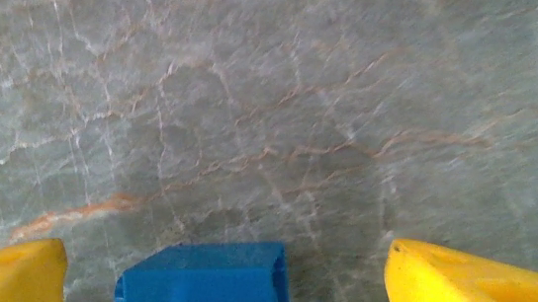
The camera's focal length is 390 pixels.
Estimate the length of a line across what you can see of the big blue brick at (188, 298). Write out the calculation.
Physical size ≈ 5.0 cm
Endpoints: (116, 298), (288, 298)
Size in the image = 288 - 116 = 172 px
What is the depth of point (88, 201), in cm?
13.8
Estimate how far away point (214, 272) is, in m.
0.093
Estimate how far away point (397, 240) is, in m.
0.100
